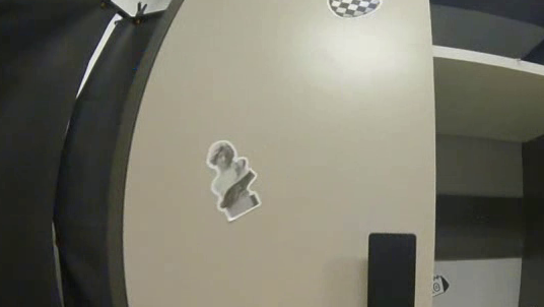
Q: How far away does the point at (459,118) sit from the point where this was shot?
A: approx. 0.384 m
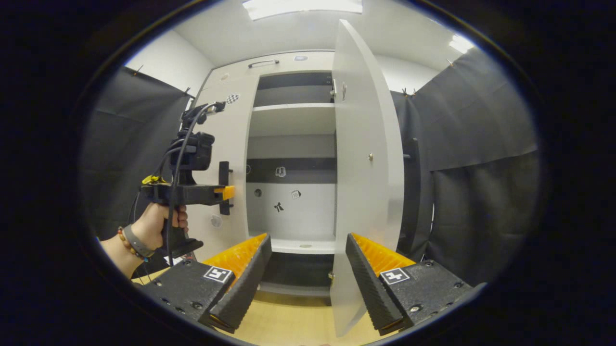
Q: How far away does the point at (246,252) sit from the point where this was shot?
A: approx. 0.104 m
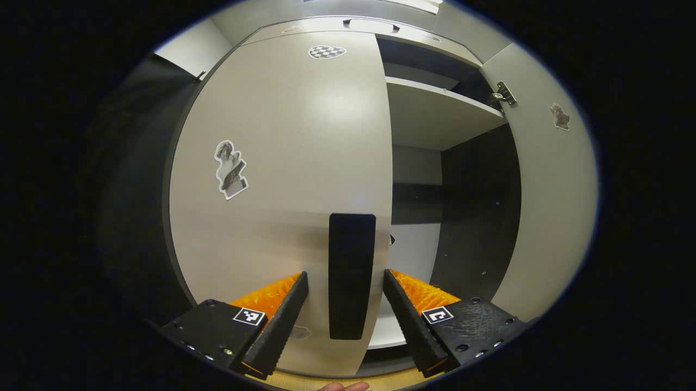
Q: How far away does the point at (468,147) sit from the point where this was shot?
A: approx. 0.312 m
